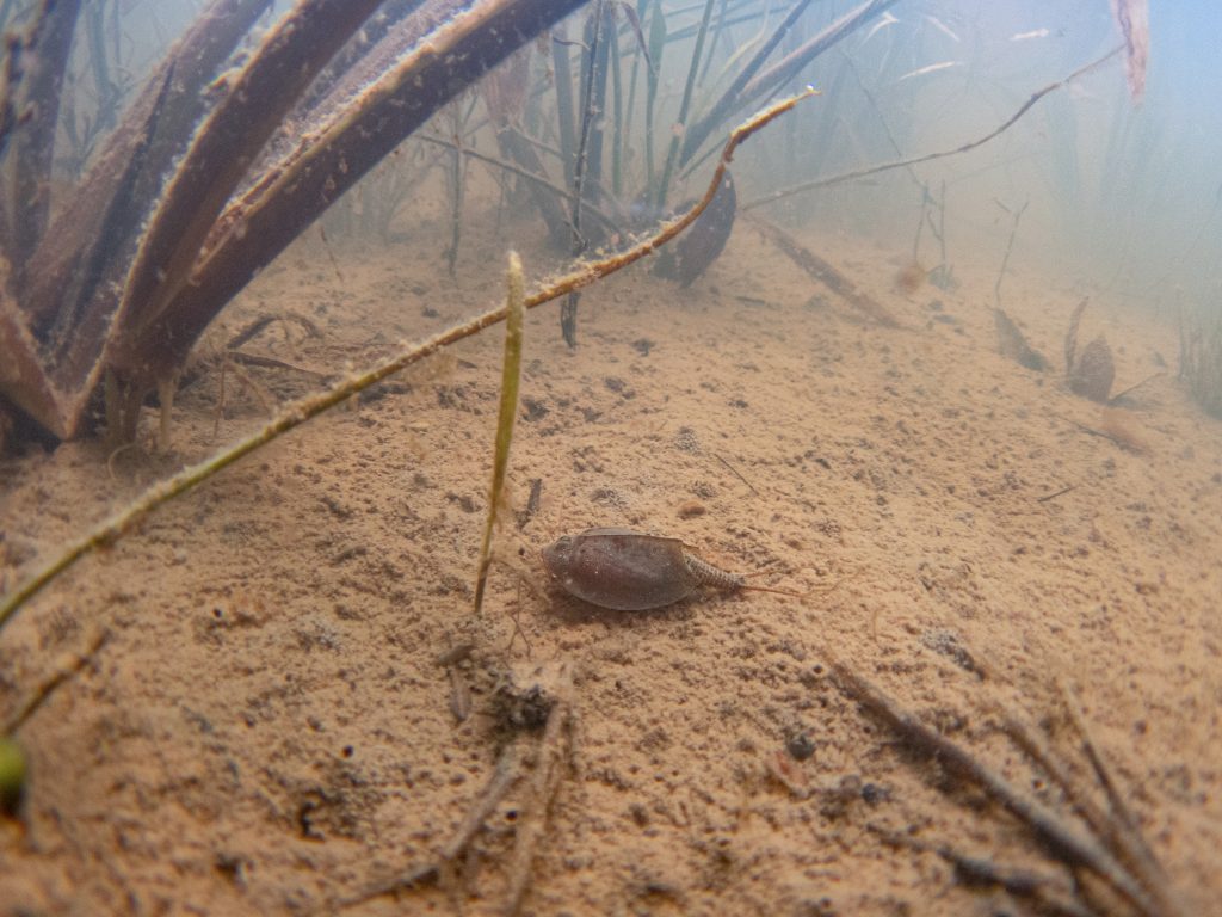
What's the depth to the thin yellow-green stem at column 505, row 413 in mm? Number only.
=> 132
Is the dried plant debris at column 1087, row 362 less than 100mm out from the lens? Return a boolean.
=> false
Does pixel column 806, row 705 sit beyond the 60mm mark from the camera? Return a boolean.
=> true
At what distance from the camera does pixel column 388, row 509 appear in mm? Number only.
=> 168
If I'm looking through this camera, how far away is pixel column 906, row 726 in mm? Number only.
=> 134
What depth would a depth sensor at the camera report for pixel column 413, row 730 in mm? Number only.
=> 135
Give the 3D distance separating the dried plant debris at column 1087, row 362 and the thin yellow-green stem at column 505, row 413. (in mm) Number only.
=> 251
